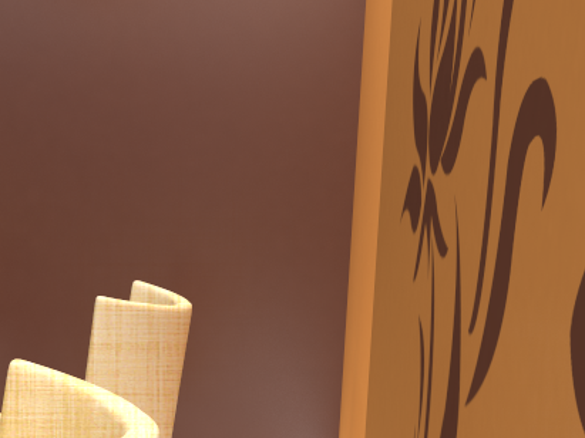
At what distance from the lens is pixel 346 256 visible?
500 centimetres

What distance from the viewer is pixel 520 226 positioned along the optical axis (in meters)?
1.32

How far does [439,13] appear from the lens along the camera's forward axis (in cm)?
224

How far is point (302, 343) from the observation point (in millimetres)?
5003

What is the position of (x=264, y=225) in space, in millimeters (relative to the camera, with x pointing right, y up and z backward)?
(-114, -25, -4995)

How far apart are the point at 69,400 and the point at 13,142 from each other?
3.12 meters

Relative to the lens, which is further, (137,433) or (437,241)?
(437,241)

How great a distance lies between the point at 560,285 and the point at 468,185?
24.4 inches

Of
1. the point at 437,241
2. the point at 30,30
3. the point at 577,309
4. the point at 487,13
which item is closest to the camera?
the point at 577,309

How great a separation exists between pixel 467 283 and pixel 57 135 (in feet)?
11.5

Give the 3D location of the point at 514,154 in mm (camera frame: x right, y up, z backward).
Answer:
(239, 70, -1378)

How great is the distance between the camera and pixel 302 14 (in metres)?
4.99

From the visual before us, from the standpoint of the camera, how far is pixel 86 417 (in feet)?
6.40

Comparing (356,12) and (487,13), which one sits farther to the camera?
(356,12)

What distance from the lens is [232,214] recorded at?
4994mm

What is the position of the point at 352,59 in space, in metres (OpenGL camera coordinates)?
(0.23, 0.63, -4.99)

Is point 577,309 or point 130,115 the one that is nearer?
point 577,309

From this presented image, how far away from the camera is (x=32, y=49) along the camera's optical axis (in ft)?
16.3

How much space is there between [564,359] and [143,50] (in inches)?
160

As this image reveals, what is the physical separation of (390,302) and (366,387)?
2.34 feet

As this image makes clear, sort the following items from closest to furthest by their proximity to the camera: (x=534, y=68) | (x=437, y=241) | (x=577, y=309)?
1. (x=577, y=309)
2. (x=534, y=68)
3. (x=437, y=241)

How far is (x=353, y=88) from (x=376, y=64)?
97 cm

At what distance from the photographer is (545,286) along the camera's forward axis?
117 cm
